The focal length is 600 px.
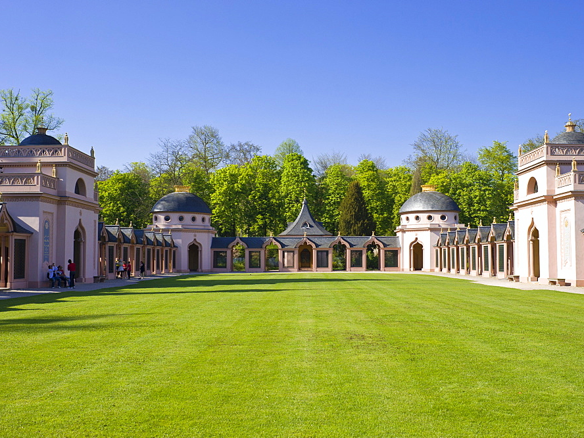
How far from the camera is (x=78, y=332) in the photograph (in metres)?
13.2

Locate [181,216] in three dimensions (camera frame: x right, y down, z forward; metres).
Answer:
(-12.79, -0.26, 69.35)

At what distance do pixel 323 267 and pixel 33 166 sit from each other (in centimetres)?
4282

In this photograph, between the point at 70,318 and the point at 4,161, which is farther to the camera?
the point at 4,161

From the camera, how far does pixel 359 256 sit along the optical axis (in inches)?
2907

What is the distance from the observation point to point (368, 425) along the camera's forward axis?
639cm

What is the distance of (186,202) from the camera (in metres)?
69.4

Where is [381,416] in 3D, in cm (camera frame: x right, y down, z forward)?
(99, 220, 666)

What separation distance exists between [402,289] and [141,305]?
14.1 m

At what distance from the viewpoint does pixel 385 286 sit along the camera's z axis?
108ft

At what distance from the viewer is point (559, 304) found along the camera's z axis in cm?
2093

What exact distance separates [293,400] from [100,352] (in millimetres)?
4746

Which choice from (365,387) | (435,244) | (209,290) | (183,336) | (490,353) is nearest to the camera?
(365,387)

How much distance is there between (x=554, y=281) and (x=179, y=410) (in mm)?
33340

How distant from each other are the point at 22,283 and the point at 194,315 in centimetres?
1949

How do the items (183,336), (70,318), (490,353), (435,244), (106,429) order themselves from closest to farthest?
(106,429), (490,353), (183,336), (70,318), (435,244)

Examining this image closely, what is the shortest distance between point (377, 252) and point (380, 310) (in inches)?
2313

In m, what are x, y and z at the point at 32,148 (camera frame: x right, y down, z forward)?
(-15.76, -4.29, 36.60)

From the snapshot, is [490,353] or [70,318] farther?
[70,318]

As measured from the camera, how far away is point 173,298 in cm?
2373

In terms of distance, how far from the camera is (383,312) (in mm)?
17531

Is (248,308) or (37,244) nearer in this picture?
(248,308)

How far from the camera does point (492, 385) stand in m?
8.03
